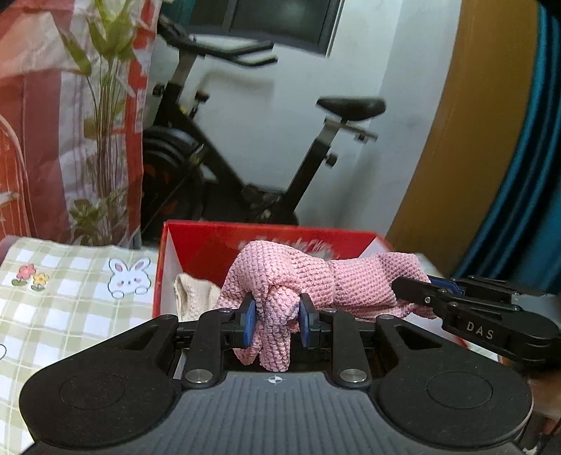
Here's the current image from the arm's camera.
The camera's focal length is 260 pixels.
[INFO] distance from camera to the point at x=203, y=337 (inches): 3
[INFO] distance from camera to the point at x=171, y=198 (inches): 40
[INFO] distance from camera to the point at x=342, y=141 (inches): 46
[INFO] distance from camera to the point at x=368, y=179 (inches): 43
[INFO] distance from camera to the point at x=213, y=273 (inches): 13
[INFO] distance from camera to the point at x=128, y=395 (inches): 2
